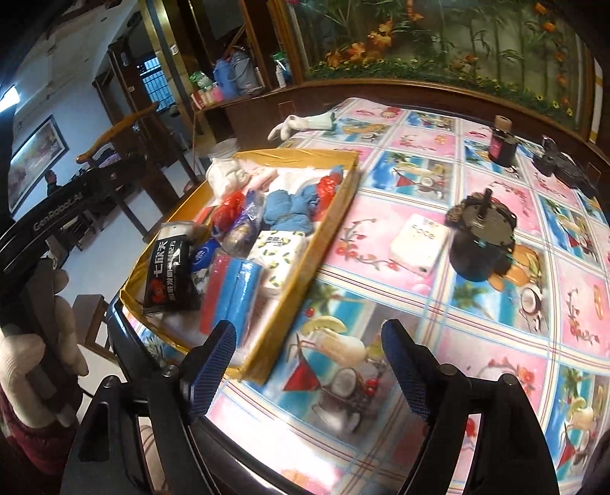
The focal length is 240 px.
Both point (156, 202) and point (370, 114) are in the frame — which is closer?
point (370, 114)

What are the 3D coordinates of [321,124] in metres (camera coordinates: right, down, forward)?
(0.027, -0.294, 0.444)

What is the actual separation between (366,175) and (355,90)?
1107 mm

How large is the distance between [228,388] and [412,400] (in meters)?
0.165

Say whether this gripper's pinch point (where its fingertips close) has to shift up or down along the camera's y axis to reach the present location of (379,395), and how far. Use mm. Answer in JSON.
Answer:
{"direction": "down", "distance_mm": 66}

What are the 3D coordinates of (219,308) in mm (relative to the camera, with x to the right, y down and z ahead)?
(-80, 43, 196)

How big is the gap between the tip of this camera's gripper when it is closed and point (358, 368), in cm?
7.4

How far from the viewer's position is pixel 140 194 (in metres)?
2.523

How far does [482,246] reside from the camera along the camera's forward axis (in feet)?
0.510

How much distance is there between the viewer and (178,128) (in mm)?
2804

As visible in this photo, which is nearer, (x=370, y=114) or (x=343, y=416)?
(x=343, y=416)

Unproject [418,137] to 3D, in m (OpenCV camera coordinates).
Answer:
(0.221, -0.252, 0.391)

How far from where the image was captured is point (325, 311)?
0.684ft

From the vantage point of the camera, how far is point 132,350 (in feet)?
0.692

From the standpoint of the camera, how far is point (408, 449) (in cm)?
11.9

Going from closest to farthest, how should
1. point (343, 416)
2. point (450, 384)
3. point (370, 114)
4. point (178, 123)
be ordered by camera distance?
1. point (450, 384)
2. point (343, 416)
3. point (370, 114)
4. point (178, 123)

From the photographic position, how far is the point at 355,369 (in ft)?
0.558

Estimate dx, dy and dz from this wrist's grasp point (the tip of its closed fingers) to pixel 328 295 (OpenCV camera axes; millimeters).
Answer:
(18, -5, 90)

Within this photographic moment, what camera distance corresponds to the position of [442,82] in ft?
2.603

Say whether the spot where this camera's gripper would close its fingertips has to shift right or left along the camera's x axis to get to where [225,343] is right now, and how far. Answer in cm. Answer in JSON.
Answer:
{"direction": "left", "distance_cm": 3.9}

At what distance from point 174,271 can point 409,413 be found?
25.7 cm

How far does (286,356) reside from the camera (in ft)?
0.619

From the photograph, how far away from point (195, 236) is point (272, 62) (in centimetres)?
156.1

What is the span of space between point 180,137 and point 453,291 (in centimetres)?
363.8

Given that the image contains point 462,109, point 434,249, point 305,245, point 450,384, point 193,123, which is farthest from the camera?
point 193,123

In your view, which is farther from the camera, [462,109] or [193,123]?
[193,123]

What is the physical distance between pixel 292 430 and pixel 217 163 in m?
0.332
